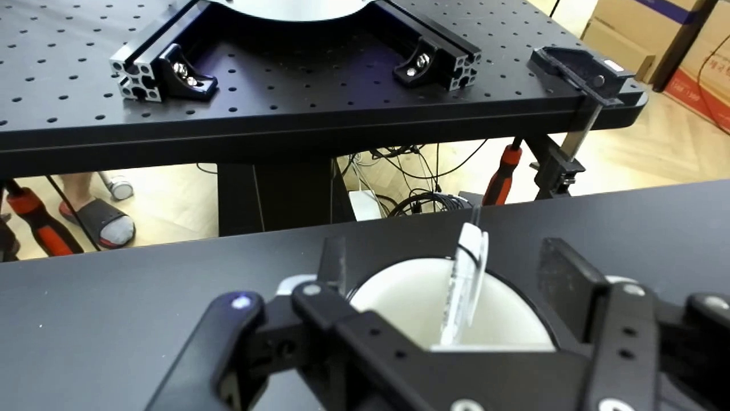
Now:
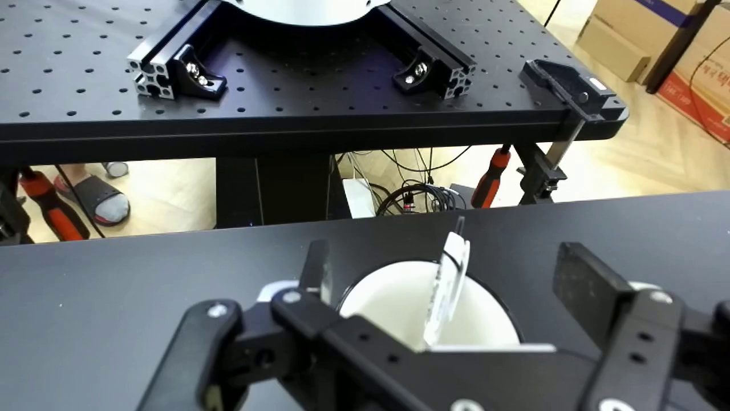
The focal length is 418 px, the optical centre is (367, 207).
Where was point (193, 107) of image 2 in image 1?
[181, 108]
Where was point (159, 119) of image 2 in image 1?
[145, 122]
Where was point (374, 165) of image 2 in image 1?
[380, 176]
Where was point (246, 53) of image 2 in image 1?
[238, 54]
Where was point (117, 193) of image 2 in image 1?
[122, 215]
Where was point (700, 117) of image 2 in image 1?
[710, 113]
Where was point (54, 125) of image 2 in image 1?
[33, 133]
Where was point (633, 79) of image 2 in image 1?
[639, 78]
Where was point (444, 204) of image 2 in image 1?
[453, 212]
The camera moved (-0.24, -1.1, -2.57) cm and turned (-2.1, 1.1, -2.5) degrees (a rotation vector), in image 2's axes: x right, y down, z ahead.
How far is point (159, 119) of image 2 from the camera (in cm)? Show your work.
Match in image 1: (145, 122)
Lens distortion: small
Corrected for the turn = (145, 122) rotated by (2.1, -1.1, 2.5) degrees = (137, 95)
Shift in y = 95 - 119 = -24 px
Pixels from centre = 95 - 207 = -112 px
Depth = (focal length · move down - pixels from centre · move ahead) / shift = (418 · (-1.1) - (-112) · (-2.57)) / (-24) = (-459.8 - 287.84) / (-24) = -747.64 / (-24) = 31.2 cm
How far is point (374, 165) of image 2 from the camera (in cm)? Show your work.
Match in image 1: (380, 176)
Lens distortion: small
Corrected for the turn = (380, 176) rotated by (2.1, -1.1, 2.5) degrees = (374, 161)
Shift in y = 161 - 165 = -4 px, too small to triangulate
Depth by eye ≈ 152.6 cm
